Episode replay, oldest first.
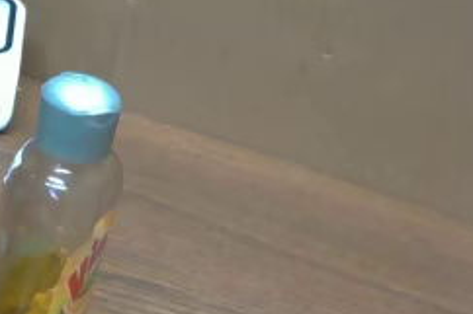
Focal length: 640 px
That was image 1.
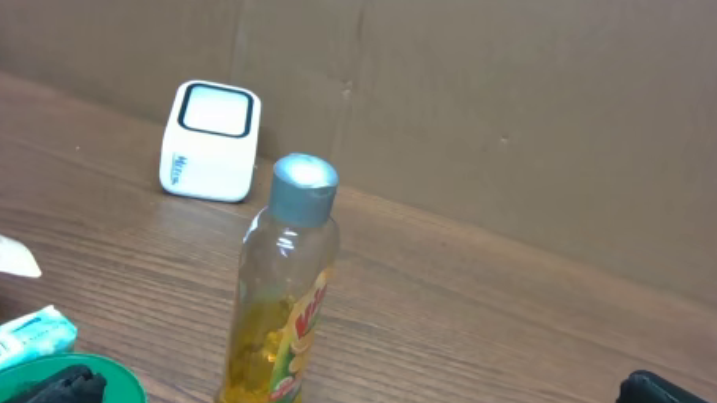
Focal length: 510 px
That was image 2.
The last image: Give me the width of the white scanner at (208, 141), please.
9.0 centimetres
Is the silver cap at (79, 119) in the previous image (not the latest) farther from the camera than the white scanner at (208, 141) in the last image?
Nope
